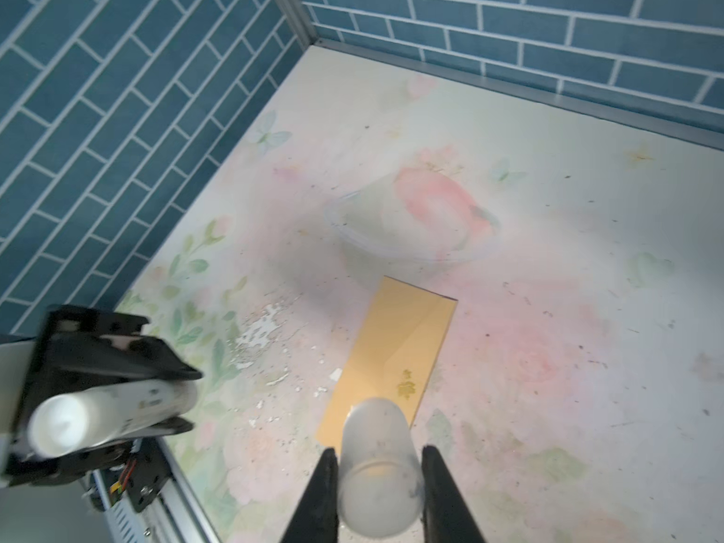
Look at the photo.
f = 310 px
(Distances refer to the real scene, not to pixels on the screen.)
straight-line distance the spot at (445, 279) to the spot at (325, 379) = 20.4 centimeters
the spot at (537, 140) observed depth = 43.2 centimeters
the spot at (633, 14) depth = 33.5 centimeters
measured distance the spot at (11, 396) to the spot at (633, 14) = 61.3 centimeters
estimated depth of the spot at (325, 379) = 42.9 centimeters
closest between the spot at (11, 396) and the spot at (445, 279) = The spot at (11, 396)
distance camera to the spot at (244, 329) = 51.3 centimeters
the spot at (157, 248) depth = 73.0 centimeters
